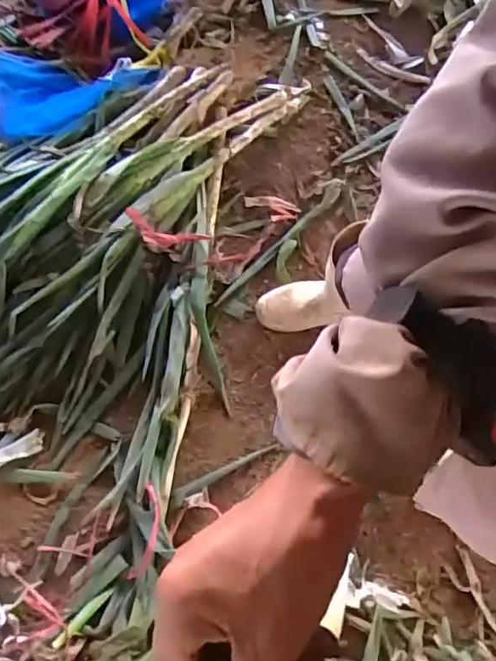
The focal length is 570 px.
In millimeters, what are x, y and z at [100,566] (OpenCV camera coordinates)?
(-306, 491, 1234)

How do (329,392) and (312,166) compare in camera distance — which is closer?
(329,392)

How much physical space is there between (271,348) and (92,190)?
1.822 ft

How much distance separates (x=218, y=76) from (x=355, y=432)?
4.240 feet

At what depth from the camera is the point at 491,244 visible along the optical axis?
0.258 meters

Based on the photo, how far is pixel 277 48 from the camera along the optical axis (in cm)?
150.7

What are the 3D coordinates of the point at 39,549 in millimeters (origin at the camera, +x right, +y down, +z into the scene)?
(-440, 461, 1255)

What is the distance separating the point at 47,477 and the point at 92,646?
0.348 m

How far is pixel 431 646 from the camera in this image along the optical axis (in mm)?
1179

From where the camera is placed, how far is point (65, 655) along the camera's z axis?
119.2 centimetres

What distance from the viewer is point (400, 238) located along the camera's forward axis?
0.277 metres

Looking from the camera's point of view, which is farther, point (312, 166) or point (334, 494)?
point (312, 166)

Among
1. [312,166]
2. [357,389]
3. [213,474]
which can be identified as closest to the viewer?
[357,389]

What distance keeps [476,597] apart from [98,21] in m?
1.681

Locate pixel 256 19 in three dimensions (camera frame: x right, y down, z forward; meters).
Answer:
(0.023, -0.903, 1.594)

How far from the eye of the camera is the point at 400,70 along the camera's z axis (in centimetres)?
147.8

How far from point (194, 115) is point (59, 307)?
565 millimetres

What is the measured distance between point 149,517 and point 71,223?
0.666 meters

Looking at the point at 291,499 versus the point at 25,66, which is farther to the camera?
the point at 25,66

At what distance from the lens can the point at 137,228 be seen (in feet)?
4.130

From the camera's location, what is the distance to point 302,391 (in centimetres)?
27.0

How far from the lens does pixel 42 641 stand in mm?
1199

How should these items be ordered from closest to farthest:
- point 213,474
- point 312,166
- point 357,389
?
point 357,389 < point 213,474 < point 312,166
